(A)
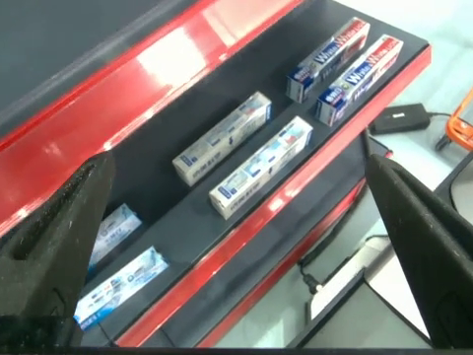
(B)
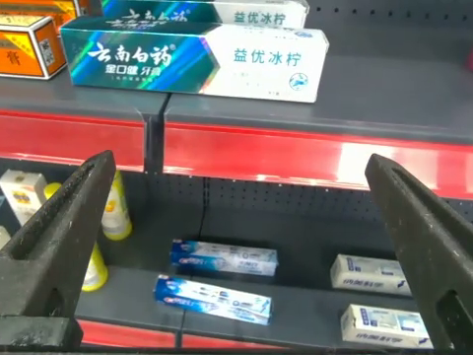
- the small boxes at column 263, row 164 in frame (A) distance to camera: 0.568 metres
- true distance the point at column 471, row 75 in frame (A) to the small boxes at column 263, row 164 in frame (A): 1.320 metres
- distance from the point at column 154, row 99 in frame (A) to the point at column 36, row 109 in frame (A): 0.068 metres
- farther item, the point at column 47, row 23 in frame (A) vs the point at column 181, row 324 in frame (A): The point at column 181, row 324 in frame (A)
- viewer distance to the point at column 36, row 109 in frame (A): 0.173 metres
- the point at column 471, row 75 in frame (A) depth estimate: 1.408 metres
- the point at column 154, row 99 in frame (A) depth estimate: 0.205 metres
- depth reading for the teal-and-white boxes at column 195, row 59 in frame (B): 0.260 metres
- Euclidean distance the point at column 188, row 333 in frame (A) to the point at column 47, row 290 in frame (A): 0.863 metres
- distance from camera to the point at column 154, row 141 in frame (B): 0.257 metres
